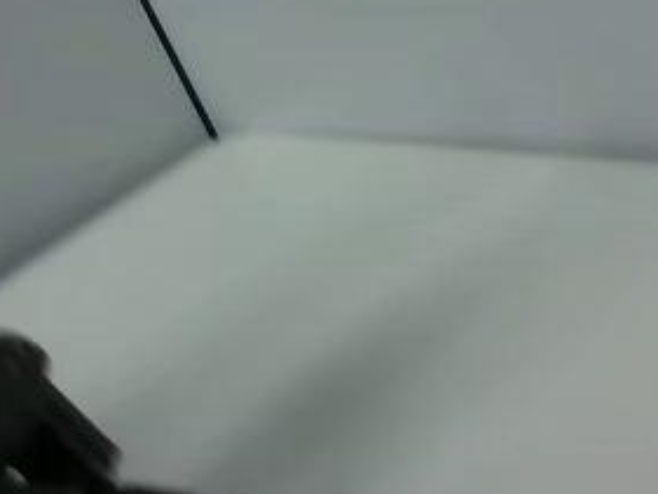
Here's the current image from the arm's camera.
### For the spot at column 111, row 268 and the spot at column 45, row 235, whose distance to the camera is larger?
spot at column 45, row 235

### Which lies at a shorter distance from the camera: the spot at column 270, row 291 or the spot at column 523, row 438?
spot at column 523, row 438

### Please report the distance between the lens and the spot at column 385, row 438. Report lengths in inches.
18.9

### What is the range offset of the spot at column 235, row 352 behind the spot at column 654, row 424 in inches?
6.2

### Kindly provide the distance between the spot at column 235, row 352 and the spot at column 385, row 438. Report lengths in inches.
4.7

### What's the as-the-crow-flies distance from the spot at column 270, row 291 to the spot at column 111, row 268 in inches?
5.1

